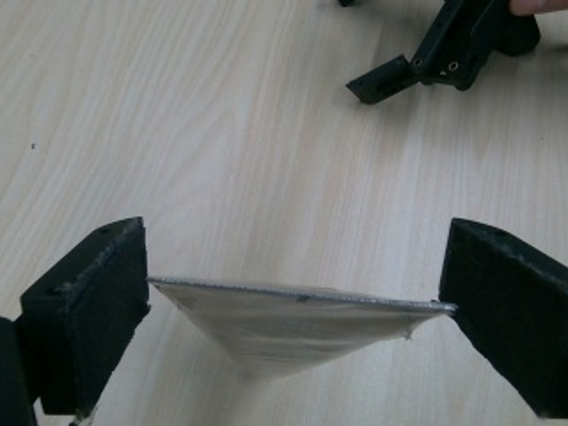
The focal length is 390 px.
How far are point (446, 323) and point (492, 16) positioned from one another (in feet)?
0.572

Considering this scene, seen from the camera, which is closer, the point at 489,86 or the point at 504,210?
the point at 504,210

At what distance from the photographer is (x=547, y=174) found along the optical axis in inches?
10.57

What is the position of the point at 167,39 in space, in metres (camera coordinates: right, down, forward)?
(-0.088, -0.130, 0.284)

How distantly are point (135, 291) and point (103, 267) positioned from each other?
18 millimetres

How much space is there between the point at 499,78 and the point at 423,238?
149 mm

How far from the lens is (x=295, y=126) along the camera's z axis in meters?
0.264

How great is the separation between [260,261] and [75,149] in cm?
14.1

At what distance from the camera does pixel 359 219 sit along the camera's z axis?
24.3cm

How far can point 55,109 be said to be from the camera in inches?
9.93

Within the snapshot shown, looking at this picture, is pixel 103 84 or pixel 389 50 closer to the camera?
pixel 103 84

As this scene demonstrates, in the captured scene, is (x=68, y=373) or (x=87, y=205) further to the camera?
(x=87, y=205)

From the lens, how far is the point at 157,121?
25.6 centimetres

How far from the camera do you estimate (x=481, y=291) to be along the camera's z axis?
8.9cm

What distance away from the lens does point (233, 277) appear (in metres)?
0.221

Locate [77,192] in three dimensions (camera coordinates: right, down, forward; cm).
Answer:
(-12.9, -1.3, 23.1)

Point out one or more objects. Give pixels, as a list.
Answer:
- flat grey blade [288,323]

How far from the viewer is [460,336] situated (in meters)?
0.222
